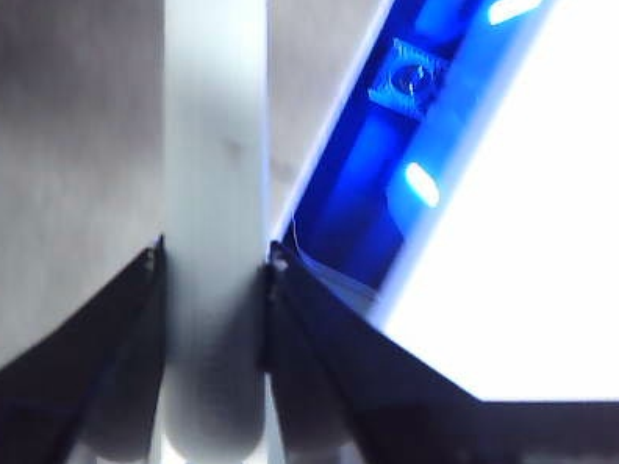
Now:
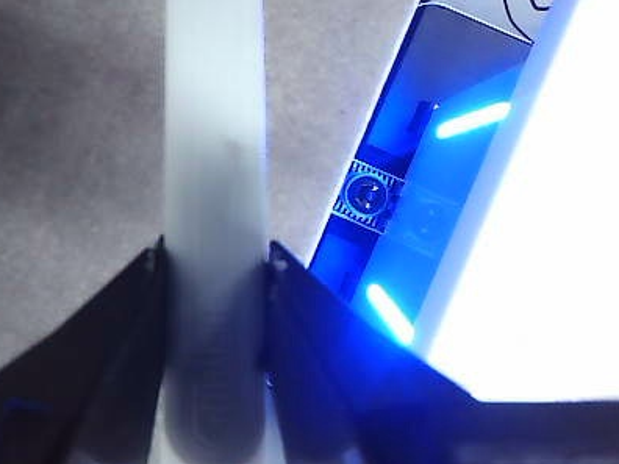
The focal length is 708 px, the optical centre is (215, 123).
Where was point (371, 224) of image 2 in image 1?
[413, 111]
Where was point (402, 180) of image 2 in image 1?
[448, 65]
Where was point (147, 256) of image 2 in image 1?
on the gripper
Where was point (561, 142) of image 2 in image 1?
out of view
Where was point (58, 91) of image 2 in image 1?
out of view
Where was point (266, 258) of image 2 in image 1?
on the gripper
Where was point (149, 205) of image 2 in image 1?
hidden
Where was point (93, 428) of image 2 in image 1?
on the gripper
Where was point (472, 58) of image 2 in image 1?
out of view
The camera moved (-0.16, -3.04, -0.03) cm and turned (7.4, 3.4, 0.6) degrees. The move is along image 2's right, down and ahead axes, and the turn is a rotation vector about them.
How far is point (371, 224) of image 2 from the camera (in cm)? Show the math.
In image 1: (413, 111)
Lens distortion: small
Without the rotation = (413, 111) rotated by (-7.4, -3.4, -0.6) degrees = (370, 200)
Parallax in y = 200 − 224 = -24 px
Pixels from centre = 200 − 123 = 77 px
Depth = (focal length × move down − pixels from centre × move ahead) / parallax = (708 × (-3.04) − 77 × (-0.03)) / (-24) = (-2152.32 − (-2.31)) / (-24) = -2150.01 / (-24) = 89.6 cm
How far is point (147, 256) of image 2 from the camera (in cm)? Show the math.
In image 1: it moves with the camera, so can't triangulate
Depth ≈ 12.3 cm
